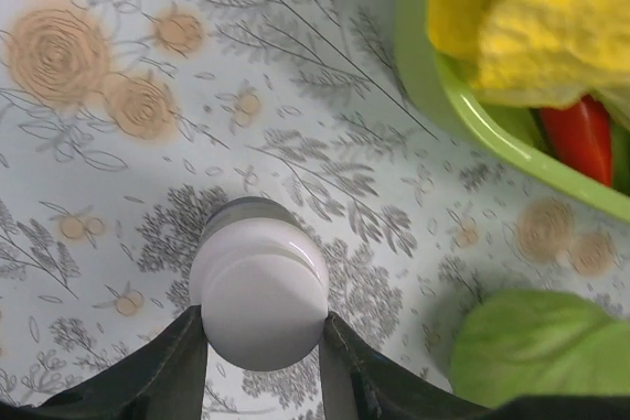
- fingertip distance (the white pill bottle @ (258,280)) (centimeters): 2.8
